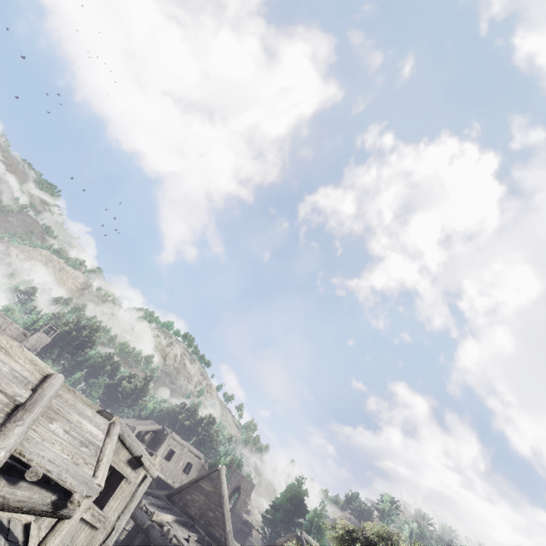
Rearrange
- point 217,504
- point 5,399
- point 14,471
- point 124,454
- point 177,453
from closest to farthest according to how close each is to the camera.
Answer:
point 5,399
point 124,454
point 14,471
point 217,504
point 177,453

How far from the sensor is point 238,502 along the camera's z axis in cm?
4281

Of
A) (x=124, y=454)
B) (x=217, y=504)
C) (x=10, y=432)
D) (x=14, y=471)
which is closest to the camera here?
(x=10, y=432)

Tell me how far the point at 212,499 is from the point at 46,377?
13.6m

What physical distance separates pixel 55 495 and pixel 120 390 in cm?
6451

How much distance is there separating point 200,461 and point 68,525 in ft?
80.2

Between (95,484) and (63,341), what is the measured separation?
274 ft

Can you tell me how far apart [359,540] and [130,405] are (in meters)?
65.1

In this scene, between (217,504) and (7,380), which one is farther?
(217,504)

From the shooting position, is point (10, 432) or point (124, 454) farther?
point (124, 454)

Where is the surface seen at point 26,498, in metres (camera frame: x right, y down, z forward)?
(-5.49, 5.02, 6.07)

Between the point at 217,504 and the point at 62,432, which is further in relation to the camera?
the point at 217,504

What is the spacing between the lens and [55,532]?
249 inches

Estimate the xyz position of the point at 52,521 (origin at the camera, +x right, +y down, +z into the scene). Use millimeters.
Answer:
(-6393, 7209, 7914)

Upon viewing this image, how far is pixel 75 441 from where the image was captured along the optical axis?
24.7 ft

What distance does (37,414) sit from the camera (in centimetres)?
682

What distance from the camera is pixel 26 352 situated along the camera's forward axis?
329 inches

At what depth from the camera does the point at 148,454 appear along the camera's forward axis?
9.91m

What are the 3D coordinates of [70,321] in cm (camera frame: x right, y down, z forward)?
(-5682, 1352, 7656)

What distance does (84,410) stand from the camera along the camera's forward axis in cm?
870

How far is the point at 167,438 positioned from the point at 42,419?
22.4m

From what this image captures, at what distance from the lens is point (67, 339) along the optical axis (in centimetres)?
6606

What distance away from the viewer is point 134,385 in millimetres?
62844
